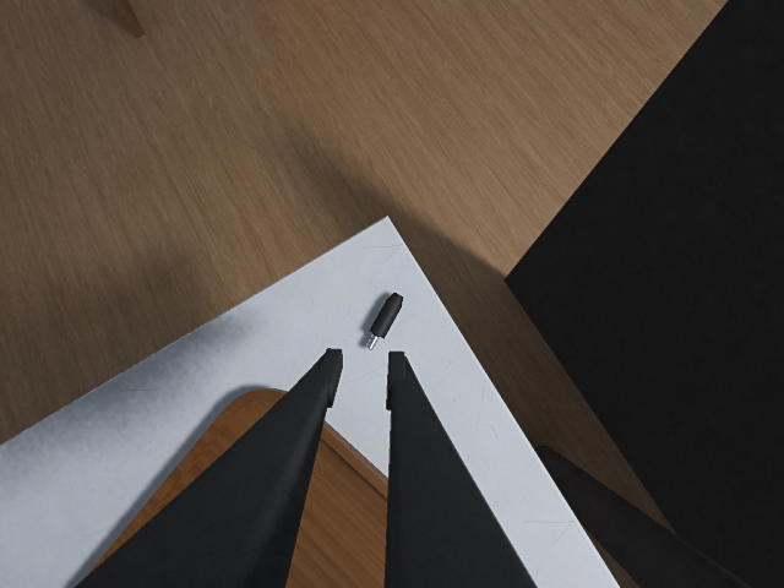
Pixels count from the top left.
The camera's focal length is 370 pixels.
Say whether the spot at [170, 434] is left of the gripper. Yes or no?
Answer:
Yes
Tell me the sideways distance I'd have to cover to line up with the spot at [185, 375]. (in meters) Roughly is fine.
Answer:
Left: 0.14m
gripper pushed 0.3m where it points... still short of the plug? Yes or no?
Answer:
No
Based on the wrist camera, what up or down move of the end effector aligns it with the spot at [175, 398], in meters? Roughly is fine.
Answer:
Down: 0.09m
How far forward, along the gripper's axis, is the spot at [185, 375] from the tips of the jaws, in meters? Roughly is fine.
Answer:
0.10m
